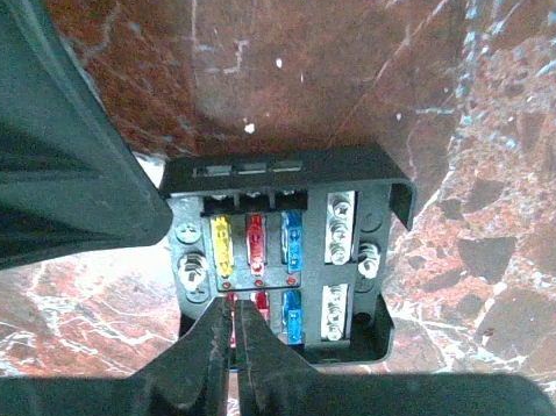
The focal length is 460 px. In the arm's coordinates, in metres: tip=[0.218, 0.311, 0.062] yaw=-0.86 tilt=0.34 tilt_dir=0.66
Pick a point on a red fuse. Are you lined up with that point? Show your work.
Red fuse: at (257, 234)
Spot straight below the gripper: (219, 266)
Offset right in the image: about 0.013 m
Offset up in the image: about 0.015 m
Image right, in the arm's axes = (cos(yaw), sin(yaw)) = (cos(-0.86), sin(-0.86)) = (0.652, -0.758)
Image up, in the arm's axes = (-sin(yaw), cos(yaw)) = (0.758, 0.652)
Move = offset right * image right + offset up * image up = 0.013 * (0.652, -0.758) + 0.015 * (0.758, 0.652) = (0.020, 0.000) m
Goal = tip + move = (0.218, 0.311) + (0.020, 0.000) = (0.238, 0.311) m
Distance to move = sqrt(0.020^2 + 0.000^2) = 0.02000 m
Lined up (within 0.02 m)? 0.02000 >= 0.02, so no
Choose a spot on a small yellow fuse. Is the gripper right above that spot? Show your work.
Small yellow fuse: at (221, 226)
Spot straight below the gripper: (219, 266)
Offset right in the image: about 0.001 m
Offset up in the image: about 0.018 m
Image right, in the arm's axes = (cos(yaw), sin(yaw)) = (cos(-0.86), sin(-0.86)) = (0.652, -0.758)
Image up, in the arm's axes = (-sin(yaw), cos(yaw)) = (0.758, 0.652)
Move = offset right * image right + offset up * image up = 0.001 * (0.652, -0.758) + 0.018 * (0.758, 0.652) = (0.014, 0.011) m
Goal = tip + move = (0.218, 0.311) + (0.014, 0.011) = (0.232, 0.322) m
Distance to move = sqrt(0.014^2 + 0.011^2) = 0.018 m
Lined up (within 0.02 m)? 0.018 < 0.02, so yes
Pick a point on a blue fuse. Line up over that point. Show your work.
Blue fuse: at (291, 220)
Spot straight below the gripper: (219, 266)
Offset right in the image: about 0.026 m
Offset up in the image: about 0.019 m
Image right, in the arm's axes = (cos(yaw), sin(yaw)) = (cos(-0.86), sin(-0.86)) = (0.652, -0.758)
Image up, in the arm's axes = (-sin(yaw), cos(yaw)) = (0.758, 0.652)
Move = offset right * image right + offset up * image up = 0.026 * (0.652, -0.758) + 0.019 * (0.758, 0.652) = (0.031, -0.007) m
Goal = tip + move = (0.218, 0.311) + (0.031, -0.007) = (0.249, 0.304) m
Distance to move = sqrt(0.031^2 + (-0.007)^2) = 0.032 m
Lined up to begin with (within 0.02 m)? 0.032 >= 0.02, so no
